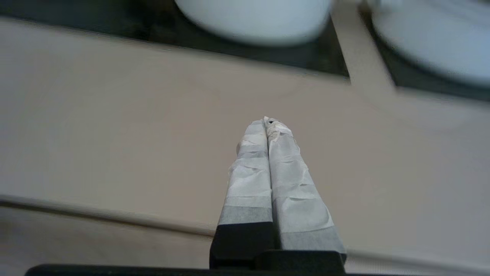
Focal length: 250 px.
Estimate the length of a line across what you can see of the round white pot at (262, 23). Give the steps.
True span ≈ 22.9 cm
Edges: (195, 23), (325, 23)
Span in pixels = 325 - 195 = 130 px
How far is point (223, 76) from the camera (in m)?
0.32
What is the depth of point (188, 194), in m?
0.22
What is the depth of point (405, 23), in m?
0.41
